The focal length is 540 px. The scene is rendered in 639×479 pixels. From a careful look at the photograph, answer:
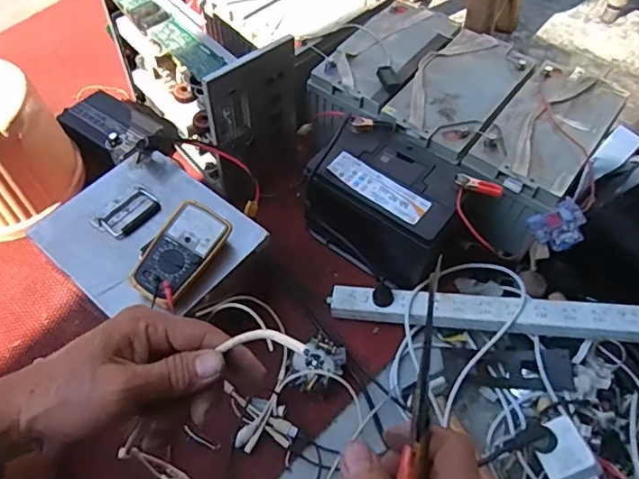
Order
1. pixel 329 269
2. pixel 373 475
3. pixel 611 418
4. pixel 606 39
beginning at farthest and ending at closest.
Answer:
pixel 606 39 → pixel 329 269 → pixel 611 418 → pixel 373 475

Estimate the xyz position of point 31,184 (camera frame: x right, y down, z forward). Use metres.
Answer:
(-0.545, -0.104, 0.981)

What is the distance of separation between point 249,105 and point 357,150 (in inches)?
8.29

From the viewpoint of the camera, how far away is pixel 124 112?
1.159m

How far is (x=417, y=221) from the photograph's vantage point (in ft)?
2.840

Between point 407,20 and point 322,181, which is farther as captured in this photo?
point 407,20

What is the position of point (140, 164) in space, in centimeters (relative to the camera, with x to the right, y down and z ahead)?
(-32.4, -13.6, 95.1)

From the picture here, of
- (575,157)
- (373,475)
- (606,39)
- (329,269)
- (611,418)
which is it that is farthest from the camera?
(606,39)

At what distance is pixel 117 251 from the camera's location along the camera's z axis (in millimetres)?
860

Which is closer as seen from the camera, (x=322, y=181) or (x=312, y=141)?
(x=322, y=181)

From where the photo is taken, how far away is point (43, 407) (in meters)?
0.315

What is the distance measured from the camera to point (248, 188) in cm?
104.5

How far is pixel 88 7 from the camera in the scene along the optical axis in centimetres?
140.3

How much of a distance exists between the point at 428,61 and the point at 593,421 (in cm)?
67.5

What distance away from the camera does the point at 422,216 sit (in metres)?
0.873

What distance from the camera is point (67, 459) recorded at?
784 mm

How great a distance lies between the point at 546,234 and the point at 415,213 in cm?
21.3

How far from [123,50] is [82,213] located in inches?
17.24

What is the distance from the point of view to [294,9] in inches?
44.84

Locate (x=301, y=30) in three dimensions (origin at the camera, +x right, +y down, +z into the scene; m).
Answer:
(-0.036, -0.434, 1.100)

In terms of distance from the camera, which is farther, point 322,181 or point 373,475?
point 322,181

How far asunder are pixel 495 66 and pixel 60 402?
982 millimetres

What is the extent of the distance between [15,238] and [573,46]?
4.656 feet
